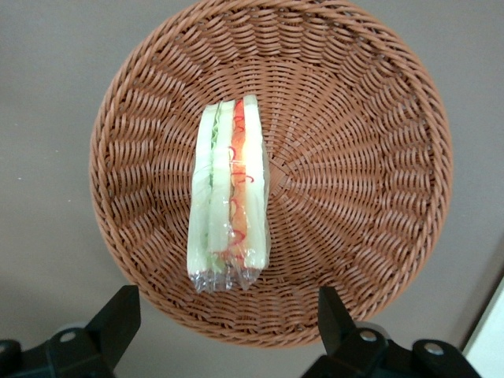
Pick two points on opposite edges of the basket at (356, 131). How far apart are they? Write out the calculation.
Real span ≈ 29.0 cm
Opposite edges: (90, 173), (451, 173)
Span in pixels = 451 − 90 = 361 px
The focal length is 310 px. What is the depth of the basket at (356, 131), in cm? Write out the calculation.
Distance from the camera = focal length × real span / span in pixels = 310 × 29.0 / 361 = 24.9 cm
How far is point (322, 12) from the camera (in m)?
0.225
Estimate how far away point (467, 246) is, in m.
0.308
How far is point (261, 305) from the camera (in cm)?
29.0
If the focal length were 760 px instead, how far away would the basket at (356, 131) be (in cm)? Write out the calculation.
Distance from the camera = focal length × real span / span in pixels = 760 × 29.0 / 361 = 61.1 cm
